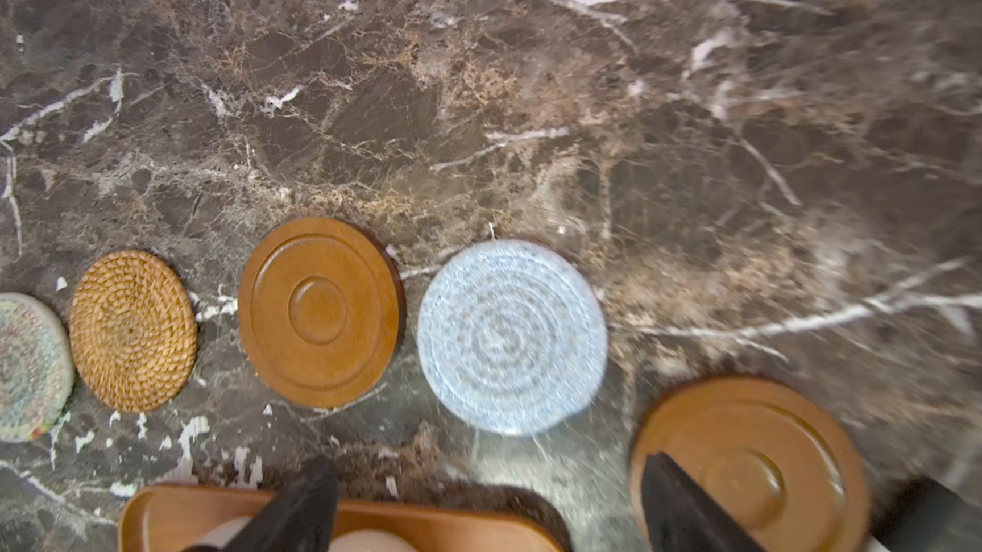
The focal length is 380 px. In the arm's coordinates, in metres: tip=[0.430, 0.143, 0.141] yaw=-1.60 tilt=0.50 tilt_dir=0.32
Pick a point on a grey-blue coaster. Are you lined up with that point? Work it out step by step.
Grey-blue coaster: at (510, 318)
Spot straight below the gripper: (526, 355)
Gap right in the picture ≈ -0.009 m
Gap up in the picture ≈ 0.019 m
Picture right, in the arm's axes = (cos(yaw), sin(yaw)) = (cos(-1.60), sin(-1.60)) = (-0.029, -1.000)
Picture up, in the arm's axes = (-sin(yaw), cos(yaw)) = (1.000, -0.029)
Move = gap right × picture right + gap up × picture up = -0.009 × (-0.029, -1.000) + 0.019 × (1.000, -0.029) = (0.019, 0.008) m
Goal = tip + move = (0.430, 0.143) + (0.019, 0.008) = (0.449, 0.151) m
Distance to move = √(0.019² + 0.008²) = 0.021 m
Lined up (within 0.02 m)? 0.021 ≥ 0.02, so no
